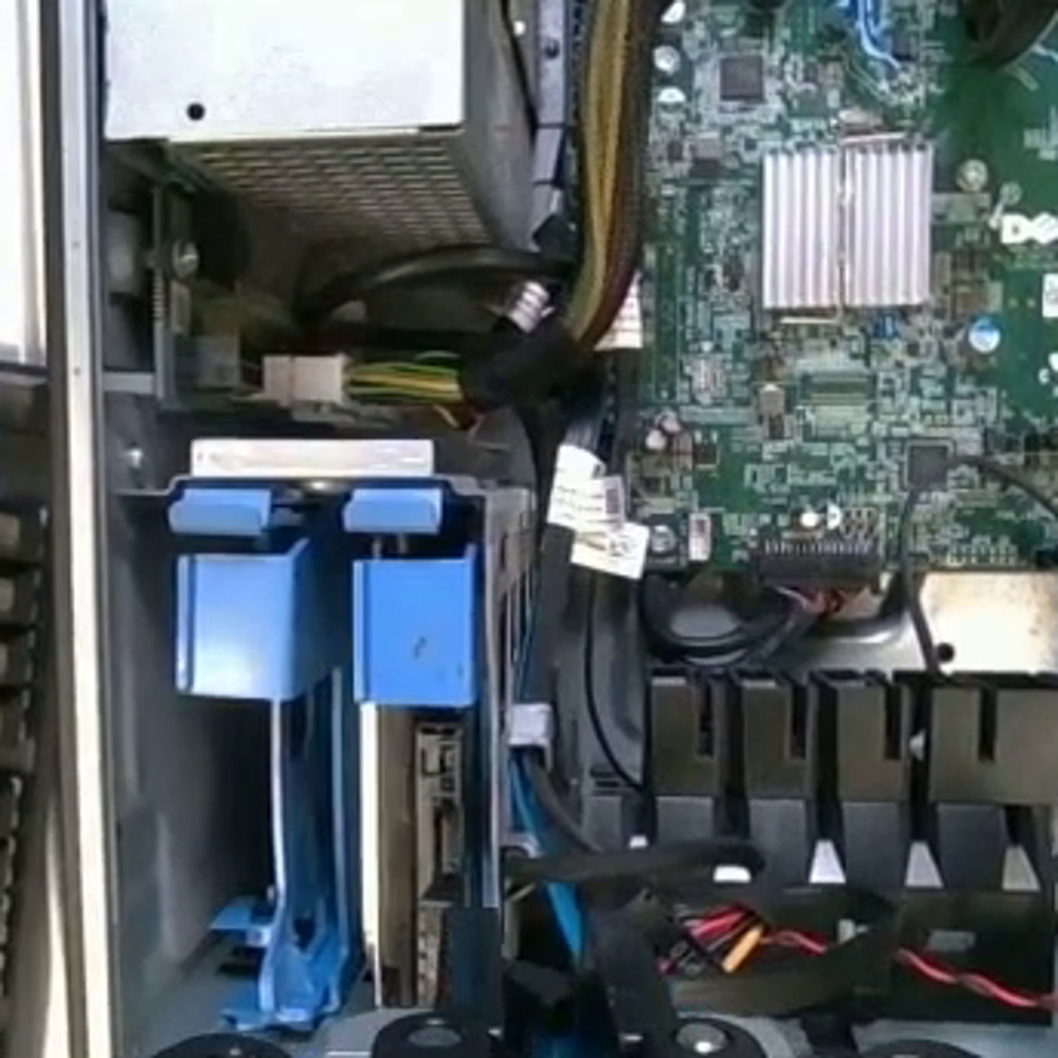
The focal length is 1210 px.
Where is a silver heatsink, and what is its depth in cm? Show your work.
Location: (844, 210)
Endpoints: (764, 227), (930, 227)
Size in the image = 930 - 764 = 166 px
Physical size ≈ 4.3 cm
Depth = focal length * physical size / size in the image = 1210 * 4.3 / 166 = 31.3 cm
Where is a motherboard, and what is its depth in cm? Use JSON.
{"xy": [1022, 186], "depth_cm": 32.7}
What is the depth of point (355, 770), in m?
0.27
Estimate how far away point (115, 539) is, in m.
0.22
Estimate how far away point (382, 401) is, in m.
0.28
